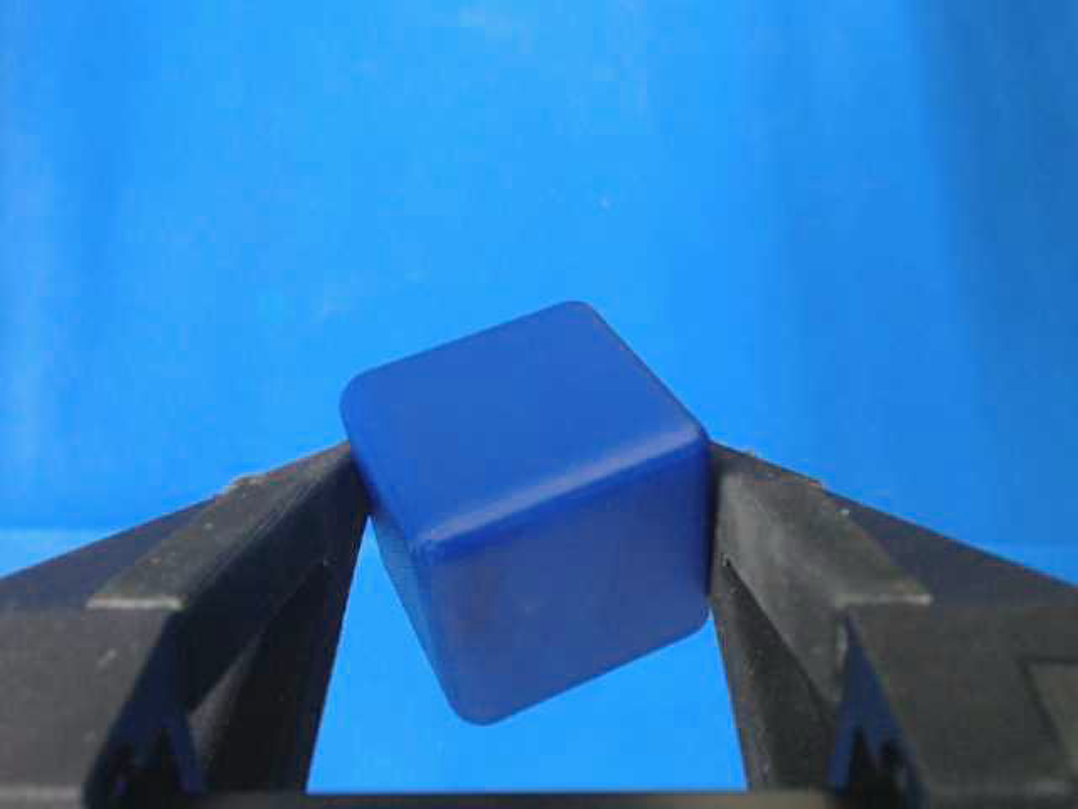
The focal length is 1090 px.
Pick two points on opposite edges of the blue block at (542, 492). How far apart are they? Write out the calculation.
True span ≈ 5.0 cm
Endpoints: (475, 334), (617, 667)
Apparent span = sqrt((617 - 475)^2 + (667 - 334)^2) = 362 px
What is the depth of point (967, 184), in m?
0.480
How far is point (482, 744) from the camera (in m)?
0.378
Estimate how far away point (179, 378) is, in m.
0.388
